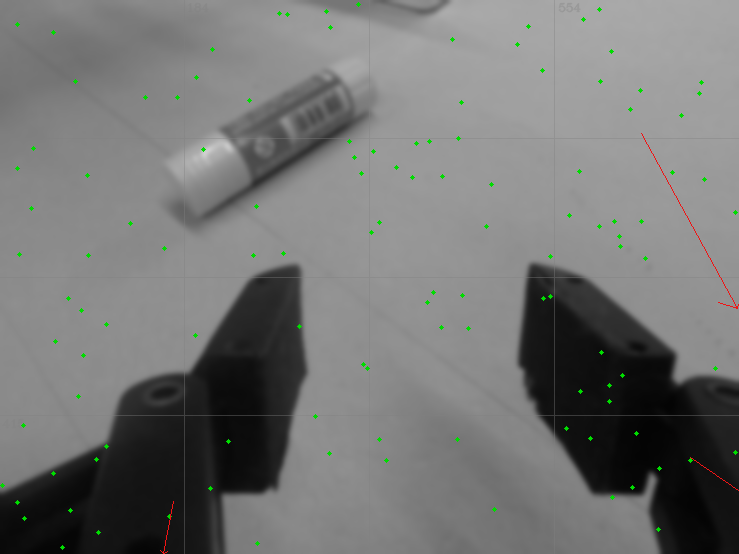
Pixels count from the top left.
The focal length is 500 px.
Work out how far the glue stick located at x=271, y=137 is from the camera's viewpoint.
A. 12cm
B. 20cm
B.
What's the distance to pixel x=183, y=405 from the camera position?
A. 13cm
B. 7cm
B.
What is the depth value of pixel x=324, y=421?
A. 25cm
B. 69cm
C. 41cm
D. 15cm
D.
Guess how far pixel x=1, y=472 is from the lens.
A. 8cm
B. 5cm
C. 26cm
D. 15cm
D.
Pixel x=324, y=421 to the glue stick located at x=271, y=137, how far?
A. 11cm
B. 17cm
A.
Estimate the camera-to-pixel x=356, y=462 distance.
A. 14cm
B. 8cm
A.
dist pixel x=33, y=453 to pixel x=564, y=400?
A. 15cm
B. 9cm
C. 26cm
A.
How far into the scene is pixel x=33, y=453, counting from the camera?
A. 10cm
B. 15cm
B.
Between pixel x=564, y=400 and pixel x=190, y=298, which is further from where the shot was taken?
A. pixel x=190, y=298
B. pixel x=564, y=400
A.
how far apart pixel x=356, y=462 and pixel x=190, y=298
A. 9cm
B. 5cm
A.
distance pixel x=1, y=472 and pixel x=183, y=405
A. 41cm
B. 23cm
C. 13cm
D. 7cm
C.
